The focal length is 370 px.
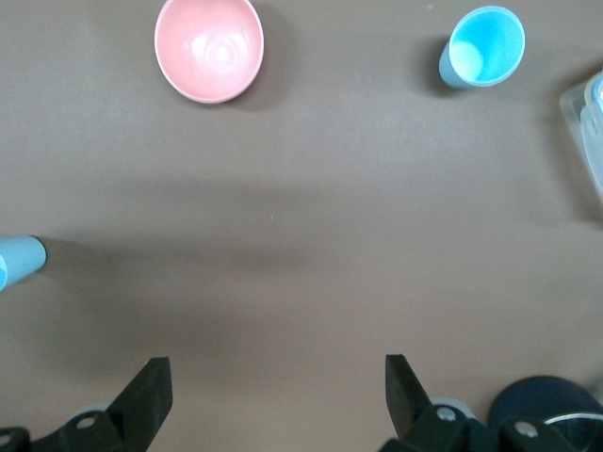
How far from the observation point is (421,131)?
0.479 m

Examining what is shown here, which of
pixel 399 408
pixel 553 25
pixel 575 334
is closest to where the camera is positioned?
pixel 399 408

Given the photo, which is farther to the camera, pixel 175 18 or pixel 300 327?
pixel 300 327

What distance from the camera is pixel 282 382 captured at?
57.4cm

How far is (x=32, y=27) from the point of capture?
0.499 m

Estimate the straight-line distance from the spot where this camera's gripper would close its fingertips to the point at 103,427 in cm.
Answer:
7.8

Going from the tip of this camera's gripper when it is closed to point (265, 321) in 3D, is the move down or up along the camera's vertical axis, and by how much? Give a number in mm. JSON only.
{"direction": "down", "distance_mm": 84}

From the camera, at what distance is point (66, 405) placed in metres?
0.622

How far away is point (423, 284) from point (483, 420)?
242 mm

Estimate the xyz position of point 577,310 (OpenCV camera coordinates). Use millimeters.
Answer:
(384, 116, 507)

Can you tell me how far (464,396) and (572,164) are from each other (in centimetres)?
36.5

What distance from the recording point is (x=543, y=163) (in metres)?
0.472

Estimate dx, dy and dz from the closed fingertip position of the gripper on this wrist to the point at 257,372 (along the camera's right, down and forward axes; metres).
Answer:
(-0.062, 0.169, 0.410)

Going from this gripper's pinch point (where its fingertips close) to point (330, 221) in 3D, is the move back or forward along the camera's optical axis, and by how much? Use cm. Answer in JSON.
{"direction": "forward", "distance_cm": 35.0}

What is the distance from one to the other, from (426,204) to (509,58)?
0.193 meters

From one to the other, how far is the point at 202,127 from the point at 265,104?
0.094m

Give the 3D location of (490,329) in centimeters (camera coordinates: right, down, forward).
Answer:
(27.0, 14.7, 52.4)

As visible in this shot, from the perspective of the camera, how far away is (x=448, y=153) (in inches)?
18.94

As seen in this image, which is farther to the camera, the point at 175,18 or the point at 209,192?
the point at 209,192

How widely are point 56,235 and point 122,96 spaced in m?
0.241

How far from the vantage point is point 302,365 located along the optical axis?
0.564 meters

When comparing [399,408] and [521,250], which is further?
[521,250]

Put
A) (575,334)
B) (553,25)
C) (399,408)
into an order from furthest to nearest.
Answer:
1. (575,334)
2. (553,25)
3. (399,408)

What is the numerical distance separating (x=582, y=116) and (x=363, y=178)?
10.09 inches

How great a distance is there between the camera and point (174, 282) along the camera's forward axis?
21.89 inches

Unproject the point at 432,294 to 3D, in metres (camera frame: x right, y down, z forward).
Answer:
(0.185, 0.096, 0.522)

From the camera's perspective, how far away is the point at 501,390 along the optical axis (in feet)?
1.780
